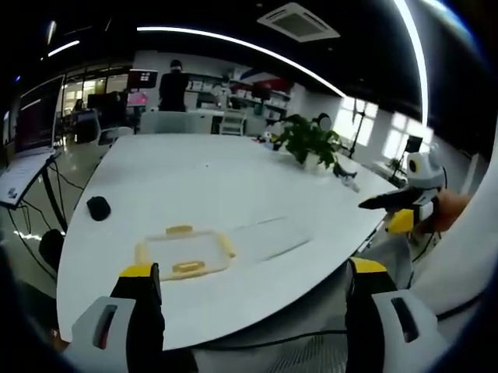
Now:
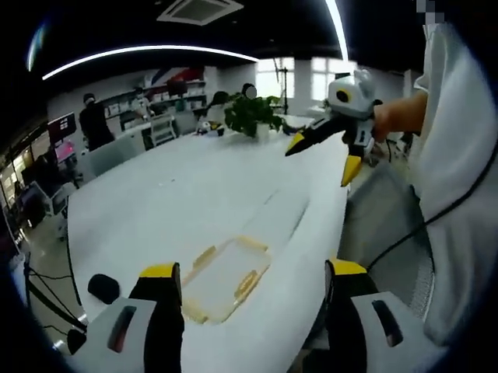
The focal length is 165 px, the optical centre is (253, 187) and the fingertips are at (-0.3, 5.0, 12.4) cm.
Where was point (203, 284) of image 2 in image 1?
[164, 248]
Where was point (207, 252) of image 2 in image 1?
[182, 227]
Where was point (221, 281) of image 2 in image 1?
[177, 255]
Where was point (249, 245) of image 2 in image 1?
[221, 245]
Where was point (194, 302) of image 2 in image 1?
[147, 256]
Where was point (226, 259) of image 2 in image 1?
[196, 243]
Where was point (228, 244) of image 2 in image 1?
[206, 234]
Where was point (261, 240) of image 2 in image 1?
[234, 247]
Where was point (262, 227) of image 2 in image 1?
[245, 238]
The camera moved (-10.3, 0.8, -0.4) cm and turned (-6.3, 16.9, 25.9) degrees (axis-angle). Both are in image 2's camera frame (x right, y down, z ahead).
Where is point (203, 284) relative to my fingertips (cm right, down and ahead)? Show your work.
Same point in image 1: (164, 248)
Lens distortion: noticeable, but triangulation still works here
With the camera's turn undone = (164, 248) rotated by (6.3, -16.9, -25.9) degrees = (137, 287)
Parallax in x = 137 - 203 = -66 px
Pixels from centre = 137 - 253 = -116 px
Depth = (focal length * move right - pixels from centre * move ahead) / parallax = (165 * (-10.3) - (-116) * (-0.4)) / (-66) = (-1699.5 - 46.4) / (-66) = -1745.9 / (-66) = 26.5 cm
Right of the camera ≈ -9.4 cm
Down from the camera ≈ 18.3 cm
From the fingertips = (right, down, depth) - fingertips = (-9.4, 18.3, 26.5) - (-0.3, 5.0, 12.4) = (-9.1, 13.3, 14.1) cm
Would closing now pinch that exact spot? no
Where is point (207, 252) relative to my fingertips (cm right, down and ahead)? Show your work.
Same point in image 1: (182, 227)
Lens distortion: small
With the camera's turn undone = (182, 227) rotated by (6.3, -16.9, -25.9) degrees = (146, 256)
Parallax in x = 146 - 207 = -61 px
Pixels from centre = 146 - 253 = -107 px
Depth = (focal length * move right - pixels from centre * move ahead) / parallax = (165 * (-10.3) - (-107) * (-0.4)) / (-61) = (-1699.5 - 42.8) / (-61) = -1742.3 / (-61) = 28.6 cm
Right of the camera ≈ -8.6 cm
Down from the camera ≈ 12.1 cm
From the fingertips = (right, down, depth) - fingertips = (-8.6, 12.1, 28.6) - (-0.3, 5.0, 12.4) = (-8.3, 7.1, 16.2) cm
Would closing now pinch that exact spot? no
